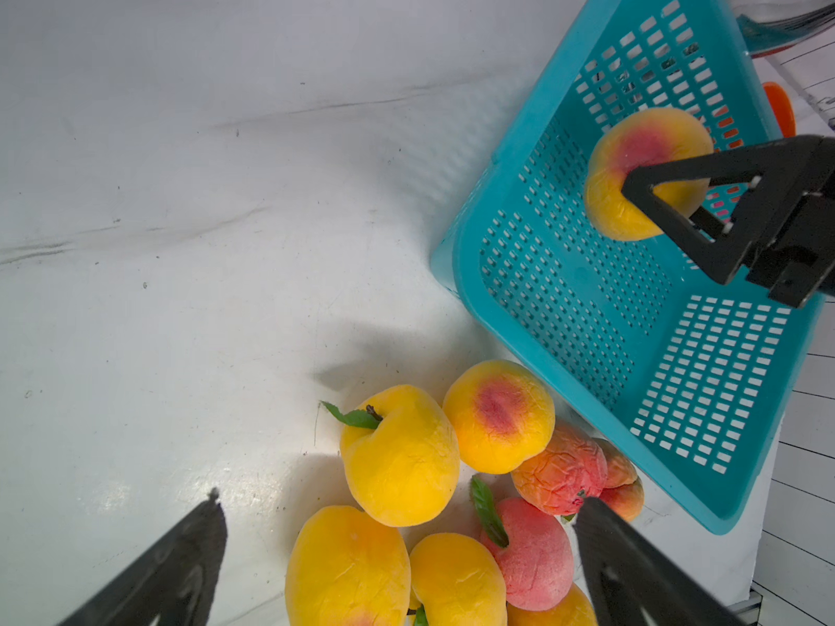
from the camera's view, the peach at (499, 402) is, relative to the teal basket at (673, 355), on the left.
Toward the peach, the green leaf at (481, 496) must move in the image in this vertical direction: up.
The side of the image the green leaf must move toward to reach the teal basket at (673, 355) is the right.
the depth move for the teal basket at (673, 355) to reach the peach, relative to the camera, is closer
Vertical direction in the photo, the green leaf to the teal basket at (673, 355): up.
